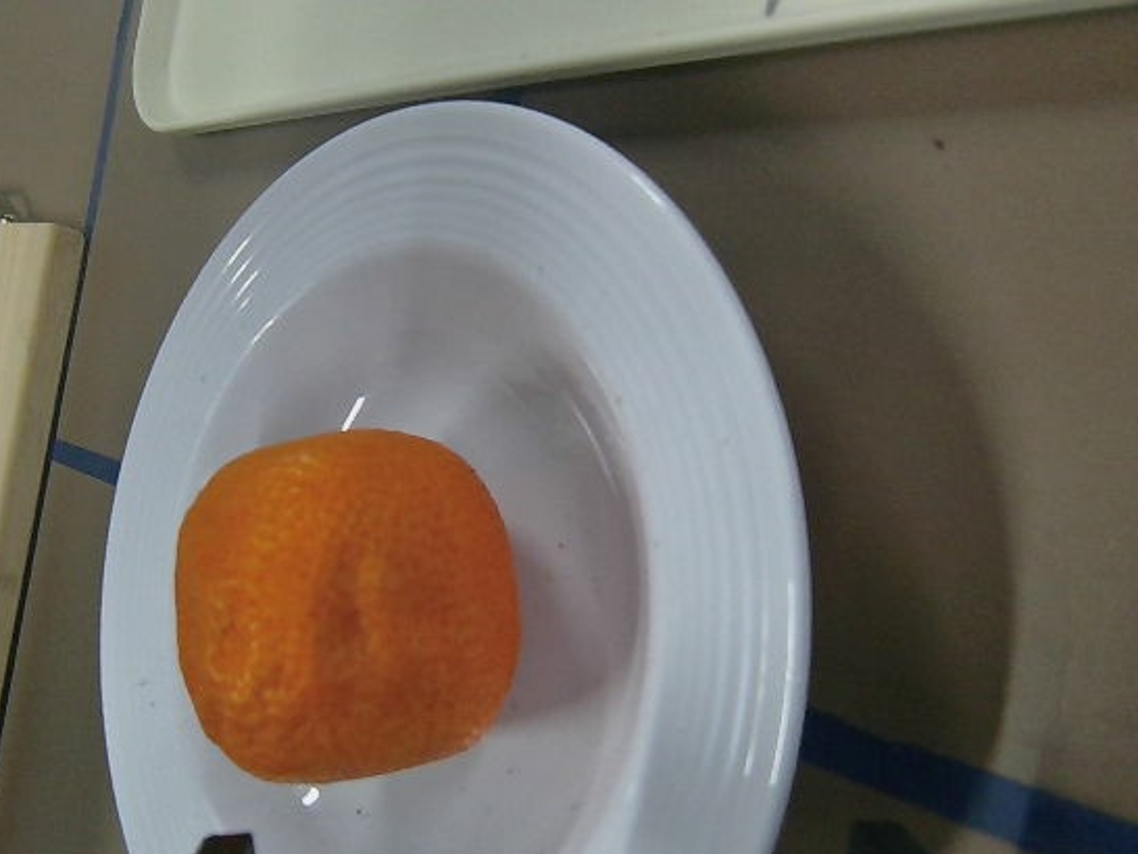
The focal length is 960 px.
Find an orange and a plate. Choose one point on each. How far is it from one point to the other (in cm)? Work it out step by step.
Orange: at (349, 584), depth ≈ 17.1 cm
Plate: at (463, 275), depth ≈ 21.2 cm
Gap across the image ≈ 6.7 cm
Depth gap = 21.2 - 17.1 = 4.1 cm
Total distance = sqrt(gap across the image^2 + depth gap^2) = sqrt(6.7^2 + 4.1^2) = 7.9 cm
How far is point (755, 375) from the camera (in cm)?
15.1
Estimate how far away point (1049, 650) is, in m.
0.148
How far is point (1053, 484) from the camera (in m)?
0.149
